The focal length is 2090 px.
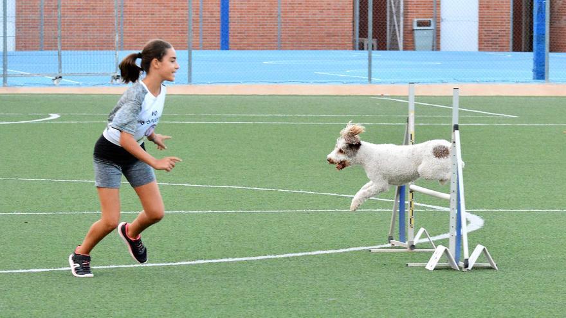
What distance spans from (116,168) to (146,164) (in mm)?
521

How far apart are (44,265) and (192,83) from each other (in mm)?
33084

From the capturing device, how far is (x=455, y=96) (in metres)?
14.0

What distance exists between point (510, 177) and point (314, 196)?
3.40m

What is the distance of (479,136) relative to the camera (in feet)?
102

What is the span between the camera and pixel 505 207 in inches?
759

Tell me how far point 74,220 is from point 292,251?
3.19 m

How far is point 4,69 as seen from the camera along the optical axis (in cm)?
4499

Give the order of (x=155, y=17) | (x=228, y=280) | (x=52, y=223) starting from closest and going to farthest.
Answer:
(x=228, y=280) < (x=52, y=223) < (x=155, y=17)

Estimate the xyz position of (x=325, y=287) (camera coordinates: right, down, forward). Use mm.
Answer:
(262, 801, 13008)

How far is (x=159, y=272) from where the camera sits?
13932mm

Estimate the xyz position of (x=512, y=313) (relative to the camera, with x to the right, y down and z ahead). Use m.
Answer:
(1.29, 0.87, 11.74)

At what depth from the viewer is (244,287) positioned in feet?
42.5

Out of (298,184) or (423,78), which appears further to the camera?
(423,78)

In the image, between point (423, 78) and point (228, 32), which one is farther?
point (228, 32)

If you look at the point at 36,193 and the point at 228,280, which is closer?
the point at 228,280

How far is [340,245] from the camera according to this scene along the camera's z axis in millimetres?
15831

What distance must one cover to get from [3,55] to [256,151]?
18433mm

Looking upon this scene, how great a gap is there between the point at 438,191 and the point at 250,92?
2531cm

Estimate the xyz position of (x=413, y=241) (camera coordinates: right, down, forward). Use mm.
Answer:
(952, 602, 15269)

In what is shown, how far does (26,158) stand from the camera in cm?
2612

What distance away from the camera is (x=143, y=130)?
13.3 m

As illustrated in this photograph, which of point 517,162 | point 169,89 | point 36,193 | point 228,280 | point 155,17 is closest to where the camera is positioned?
point 228,280
